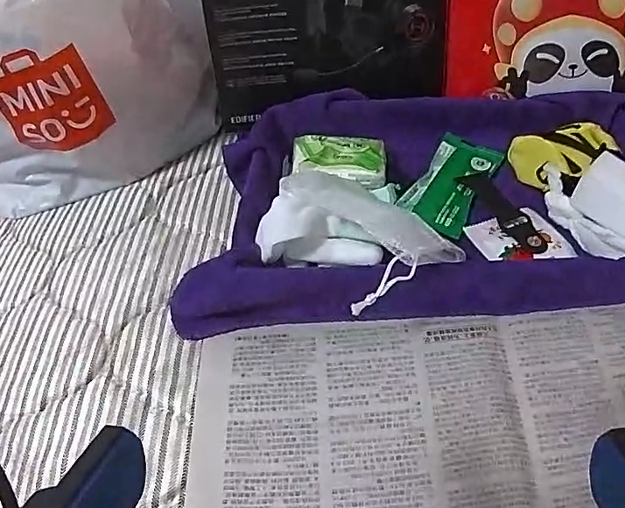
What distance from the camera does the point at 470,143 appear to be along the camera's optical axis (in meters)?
0.449

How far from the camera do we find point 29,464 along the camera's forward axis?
0.282m

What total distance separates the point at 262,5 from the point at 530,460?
0.396m

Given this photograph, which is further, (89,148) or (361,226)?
(89,148)

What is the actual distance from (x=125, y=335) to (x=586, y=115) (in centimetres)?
42.7

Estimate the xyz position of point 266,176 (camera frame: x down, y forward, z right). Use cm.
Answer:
(-5.9, 40.7, -3.5)

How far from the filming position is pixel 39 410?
31.3cm

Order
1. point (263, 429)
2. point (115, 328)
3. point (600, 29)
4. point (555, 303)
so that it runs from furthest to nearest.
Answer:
1. point (600, 29)
2. point (115, 328)
3. point (555, 303)
4. point (263, 429)

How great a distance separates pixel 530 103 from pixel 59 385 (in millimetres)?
444

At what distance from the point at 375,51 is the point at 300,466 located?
13.68 inches

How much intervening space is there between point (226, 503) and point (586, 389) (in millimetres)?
214

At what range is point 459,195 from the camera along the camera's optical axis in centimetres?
39.9

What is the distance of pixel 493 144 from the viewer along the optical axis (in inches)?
17.76

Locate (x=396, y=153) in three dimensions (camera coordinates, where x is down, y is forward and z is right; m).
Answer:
(-0.087, 0.454, 0.071)

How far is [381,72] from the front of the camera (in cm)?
46.3

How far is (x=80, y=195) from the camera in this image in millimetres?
464

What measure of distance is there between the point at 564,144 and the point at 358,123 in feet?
0.588

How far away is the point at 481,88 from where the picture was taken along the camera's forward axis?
18.06 inches

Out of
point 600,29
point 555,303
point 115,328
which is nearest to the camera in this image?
point 555,303

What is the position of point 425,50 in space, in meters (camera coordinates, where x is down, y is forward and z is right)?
(-0.182, 0.446, 0.097)

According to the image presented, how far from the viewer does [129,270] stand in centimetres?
39.5

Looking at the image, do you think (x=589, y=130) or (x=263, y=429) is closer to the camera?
(x=263, y=429)
